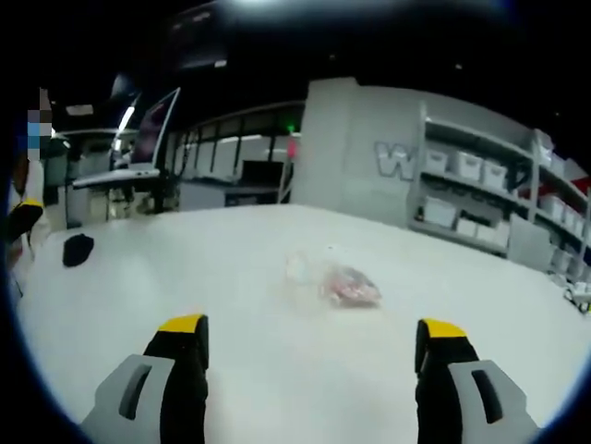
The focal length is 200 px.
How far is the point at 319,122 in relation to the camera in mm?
1972

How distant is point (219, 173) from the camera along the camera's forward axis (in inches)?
126.41

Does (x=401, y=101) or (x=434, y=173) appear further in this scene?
(x=401, y=101)

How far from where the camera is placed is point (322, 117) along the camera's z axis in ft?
6.391

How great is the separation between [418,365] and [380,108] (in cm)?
223.8

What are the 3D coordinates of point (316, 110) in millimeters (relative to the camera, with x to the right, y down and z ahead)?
(116, -1373, 1967)

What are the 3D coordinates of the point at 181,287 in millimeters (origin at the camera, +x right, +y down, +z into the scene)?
(-129, 61, 164)

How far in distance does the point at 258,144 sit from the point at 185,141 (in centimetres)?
212.7

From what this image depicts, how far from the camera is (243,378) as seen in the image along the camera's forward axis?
0.087m

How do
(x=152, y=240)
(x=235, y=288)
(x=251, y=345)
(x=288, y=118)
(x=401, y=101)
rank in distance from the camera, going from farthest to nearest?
(x=288, y=118) → (x=401, y=101) → (x=152, y=240) → (x=235, y=288) → (x=251, y=345)

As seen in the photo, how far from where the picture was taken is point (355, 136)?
6.038ft

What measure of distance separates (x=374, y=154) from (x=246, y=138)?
2157mm

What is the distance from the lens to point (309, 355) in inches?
4.57

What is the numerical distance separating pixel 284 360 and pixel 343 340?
0.051 meters

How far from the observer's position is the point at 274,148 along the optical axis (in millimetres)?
2719

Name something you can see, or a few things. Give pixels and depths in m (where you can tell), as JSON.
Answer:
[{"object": "white table", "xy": [277, 370], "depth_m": 0.099}, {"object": "small clear resealable bag", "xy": [337, 280]}, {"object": "monitor", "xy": [152, 129], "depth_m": 0.305}]

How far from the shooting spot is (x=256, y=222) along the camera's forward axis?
0.498m

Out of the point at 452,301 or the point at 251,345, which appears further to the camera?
the point at 452,301
